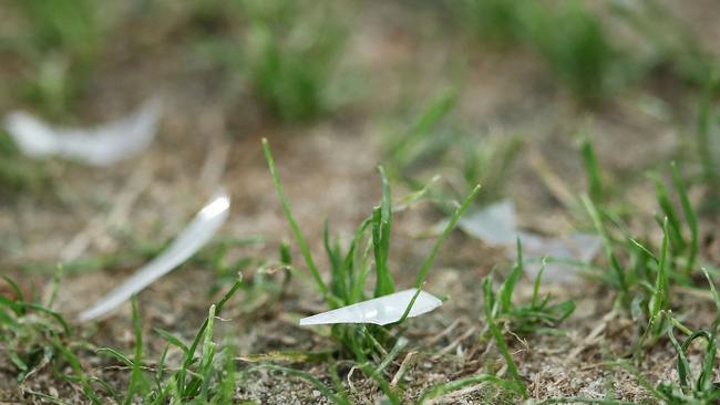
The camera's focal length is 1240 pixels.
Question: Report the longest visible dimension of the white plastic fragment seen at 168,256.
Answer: 4.8 cm.

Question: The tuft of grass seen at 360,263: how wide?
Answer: 5.7 cm.

